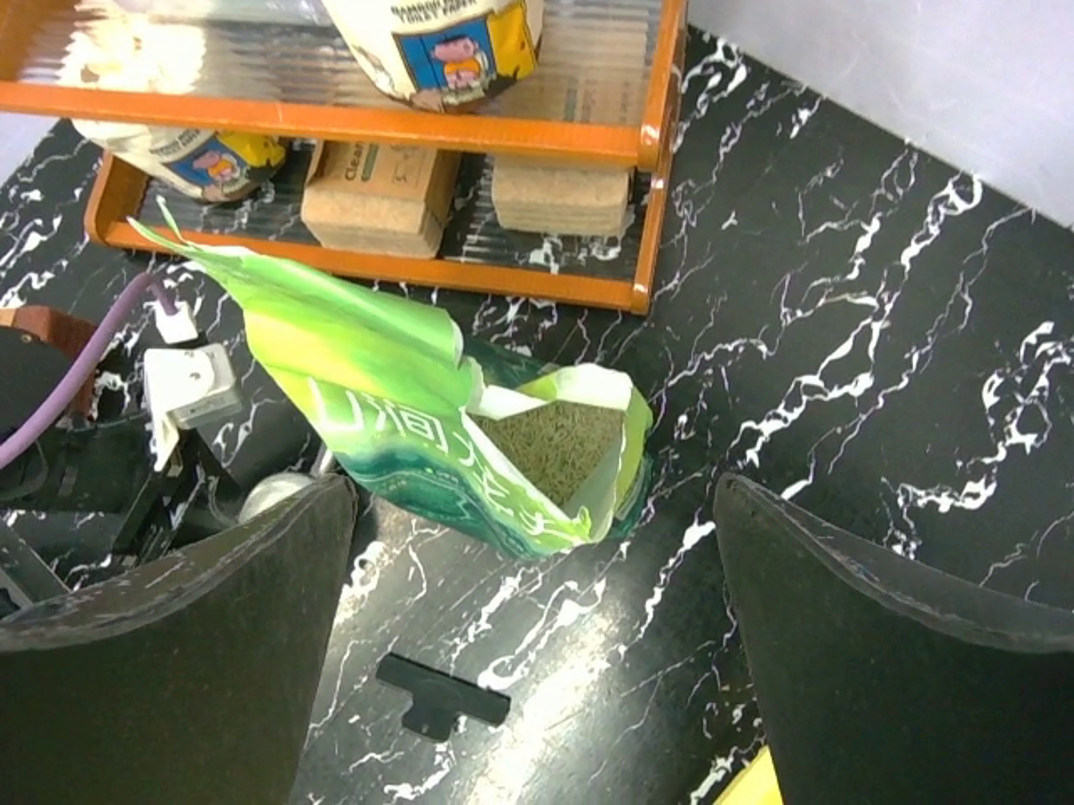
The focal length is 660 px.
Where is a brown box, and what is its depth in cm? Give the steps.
Location: (378, 200)
Edges: (306, 191), (450, 204)
Size in pixels = sqrt((450 - 306)^2 + (204 - 191)^2) = 145 px
Real size: about 10.8 cm
Depth = focal length * real size / size in pixels = 660 * 10.8 / 145 = 49.2 cm
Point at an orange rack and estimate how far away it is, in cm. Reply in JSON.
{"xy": [319, 96], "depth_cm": 43.1}
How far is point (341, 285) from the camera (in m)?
0.231
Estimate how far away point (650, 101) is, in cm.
35.6
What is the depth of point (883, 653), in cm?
7.8
